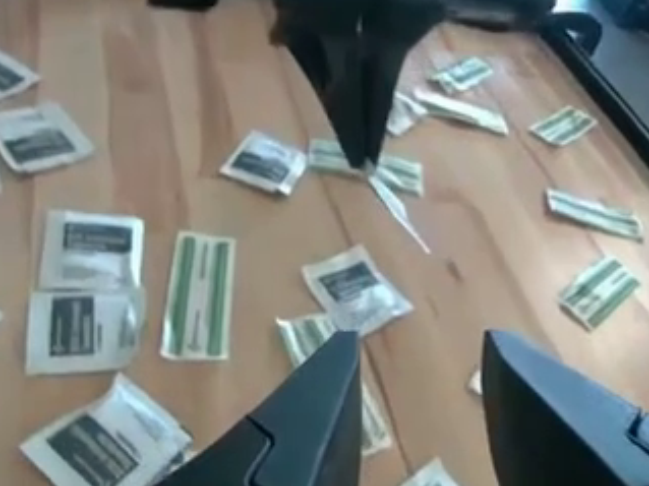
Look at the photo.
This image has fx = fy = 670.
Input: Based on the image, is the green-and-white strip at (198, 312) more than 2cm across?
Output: yes
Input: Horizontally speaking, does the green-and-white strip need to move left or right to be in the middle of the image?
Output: right
